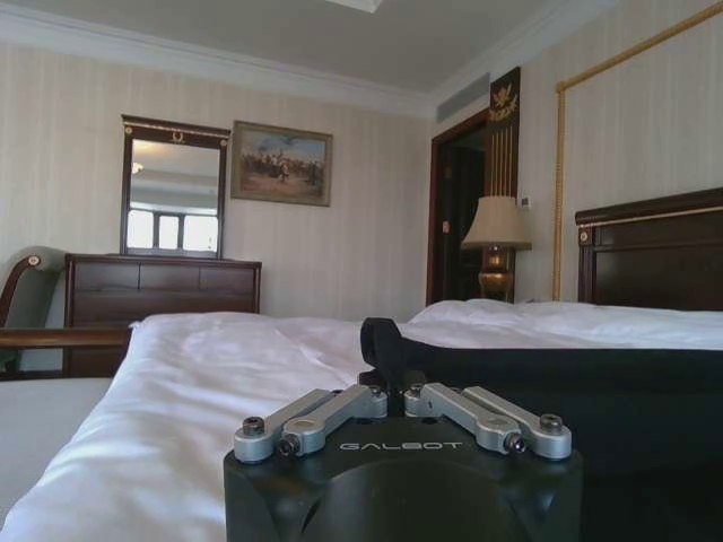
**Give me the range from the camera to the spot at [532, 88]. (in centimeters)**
288.5

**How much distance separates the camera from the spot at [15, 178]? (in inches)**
115.5

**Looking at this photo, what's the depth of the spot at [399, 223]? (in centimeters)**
398.3

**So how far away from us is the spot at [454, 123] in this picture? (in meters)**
3.738

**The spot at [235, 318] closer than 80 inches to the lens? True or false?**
True

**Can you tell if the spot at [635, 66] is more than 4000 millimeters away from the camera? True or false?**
False

